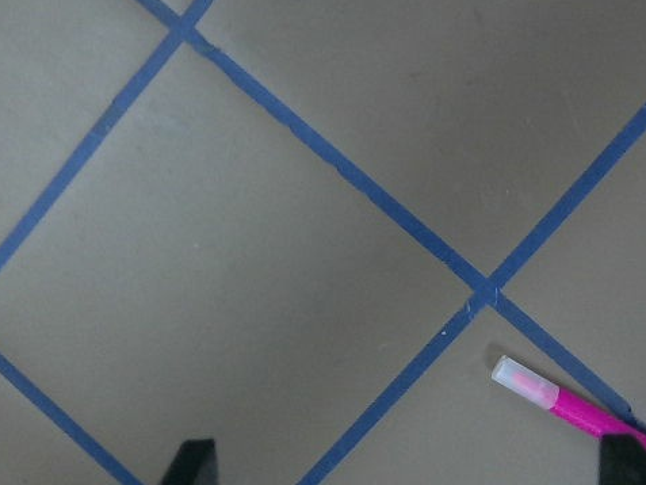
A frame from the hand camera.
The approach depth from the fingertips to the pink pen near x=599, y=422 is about 7 in.
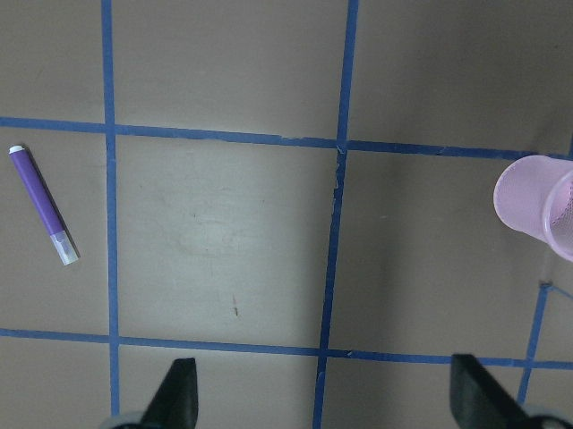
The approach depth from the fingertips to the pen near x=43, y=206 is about 11 in.
